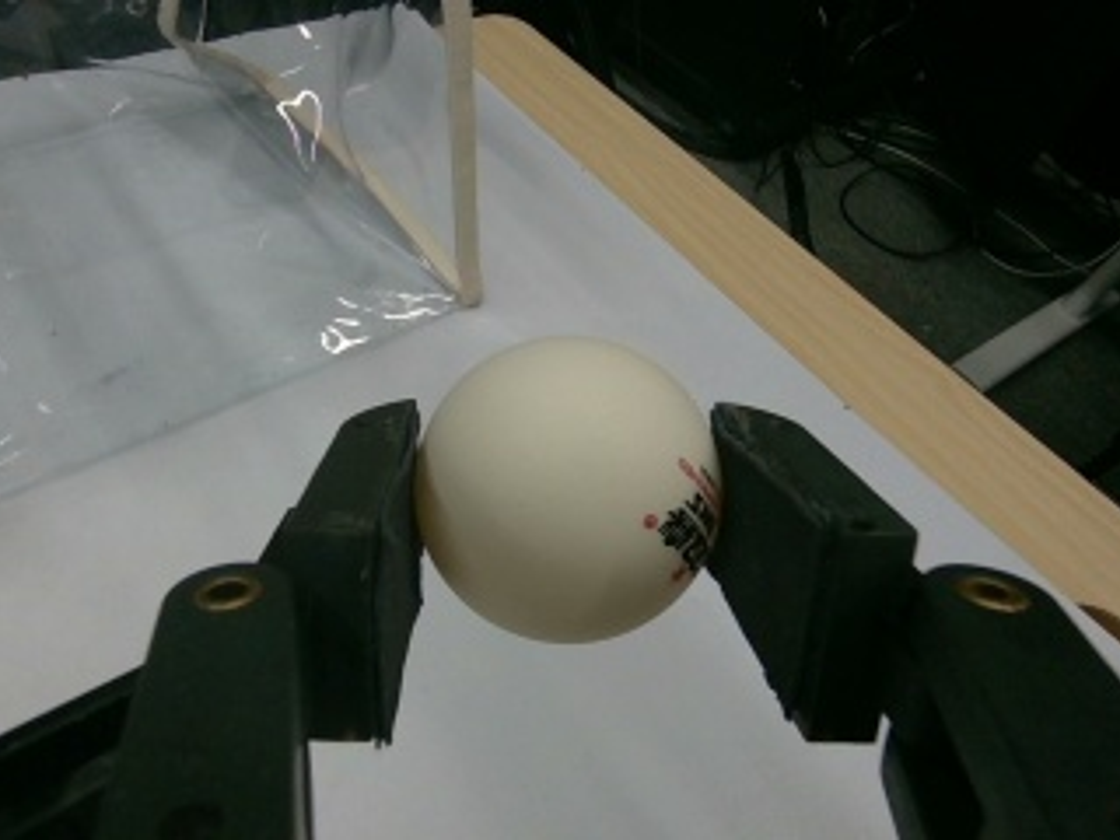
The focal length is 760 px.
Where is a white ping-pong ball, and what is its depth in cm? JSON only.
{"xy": [568, 470], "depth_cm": 8.1}
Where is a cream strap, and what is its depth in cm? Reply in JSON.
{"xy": [460, 274], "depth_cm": 34.8}
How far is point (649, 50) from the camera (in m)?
1.588
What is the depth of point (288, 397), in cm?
31.8
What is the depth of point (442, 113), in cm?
31.2
